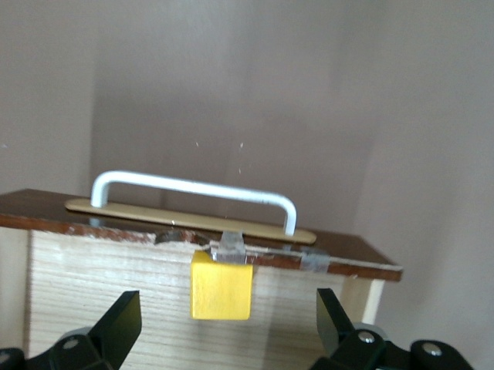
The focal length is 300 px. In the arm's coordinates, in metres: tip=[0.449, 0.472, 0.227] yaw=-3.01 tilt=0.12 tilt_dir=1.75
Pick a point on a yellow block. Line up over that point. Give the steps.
Yellow block: pixel (220, 285)
Where the gripper would land: (232, 260)
Offset right in the picture ≈ -0.010 m
Offset up in the picture ≈ -0.028 m
Picture right, in the arm's axes = (cos(yaw), sin(yaw)) = (cos(-3.01), sin(-3.01)) = (-0.991, -0.131)
Picture up, in the arm's axes = (-sin(yaw), cos(yaw)) = (0.131, -0.991)
Move = offset right × picture right + offset up × picture up = -0.010 × (-0.991, -0.131) + (-0.028) × (0.131, -0.991) = (0.006, 0.029) m
Target = tip + move = (0.449, 0.472) + (0.006, 0.029) = (0.455, 0.501) m
Distance to move = √(0.006² + 0.029²) = 0.030 m
Lined up already (within 0.02 m)? 0.030 ≥ 0.02, so no
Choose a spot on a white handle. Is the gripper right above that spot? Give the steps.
White handle: pixel (165, 183)
Where the gripper would land: (232, 260)
Offset right in the picture ≈ -0.053 m
Offset up in the picture ≈ 0.045 m
Picture right, in the arm's axes = (cos(yaw), sin(yaw)) = (cos(-3.01), sin(-3.01)) = (-0.991, -0.131)
Picture up, in the arm's axes = (-sin(yaw), cos(yaw)) = (0.131, -0.991)
Move = offset right × picture right + offset up × picture up = -0.053 × (-0.991, -0.131) + 0.045 × (0.131, -0.991) = (0.058, -0.038) m
Target = tip + move = (0.449, 0.472) + (0.058, -0.038) = (0.507, 0.434) m
Distance to move = √(0.058² + (-0.038)²) = 0.069 m
Lined up (within 0.02 m)? 0.069 ≥ 0.02, so no
